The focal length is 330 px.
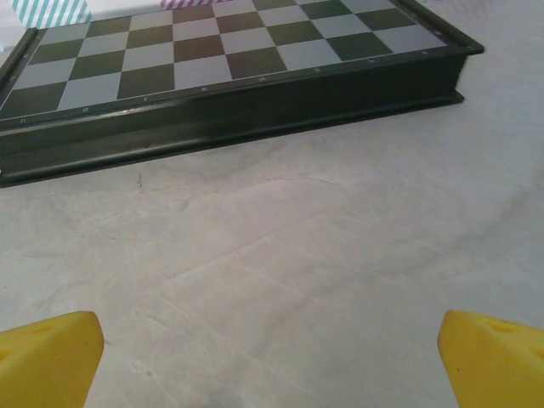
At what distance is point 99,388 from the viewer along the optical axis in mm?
143

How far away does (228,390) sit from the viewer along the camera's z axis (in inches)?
5.49

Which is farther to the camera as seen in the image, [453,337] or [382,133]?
[382,133]

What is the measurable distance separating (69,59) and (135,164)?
116 mm

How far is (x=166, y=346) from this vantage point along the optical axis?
0.15 meters

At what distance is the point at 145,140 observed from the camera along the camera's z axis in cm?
23.2

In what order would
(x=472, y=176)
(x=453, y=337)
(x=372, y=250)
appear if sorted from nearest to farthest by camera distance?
(x=453, y=337)
(x=372, y=250)
(x=472, y=176)

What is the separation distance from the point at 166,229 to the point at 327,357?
0.11 m

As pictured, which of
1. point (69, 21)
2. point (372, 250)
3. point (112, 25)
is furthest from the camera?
point (69, 21)

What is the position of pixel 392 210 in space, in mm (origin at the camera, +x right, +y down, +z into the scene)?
(74, 3, 197)

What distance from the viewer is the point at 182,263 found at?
18.3 cm

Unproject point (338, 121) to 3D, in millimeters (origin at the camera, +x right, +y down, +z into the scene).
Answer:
(54, -63, 253)

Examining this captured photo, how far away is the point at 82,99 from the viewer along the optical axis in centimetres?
22.6

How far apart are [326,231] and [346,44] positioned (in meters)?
0.15

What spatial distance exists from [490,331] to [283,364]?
0.09 metres

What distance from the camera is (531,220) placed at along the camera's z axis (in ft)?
0.61

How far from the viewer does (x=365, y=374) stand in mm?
140

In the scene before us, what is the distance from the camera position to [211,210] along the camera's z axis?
8.13 inches

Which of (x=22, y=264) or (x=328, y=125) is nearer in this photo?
(x=22, y=264)

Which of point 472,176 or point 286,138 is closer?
point 472,176

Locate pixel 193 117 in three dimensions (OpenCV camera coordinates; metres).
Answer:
(-0.050, -0.060, 0.227)

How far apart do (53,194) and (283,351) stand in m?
0.19

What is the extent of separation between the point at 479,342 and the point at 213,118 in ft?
0.65
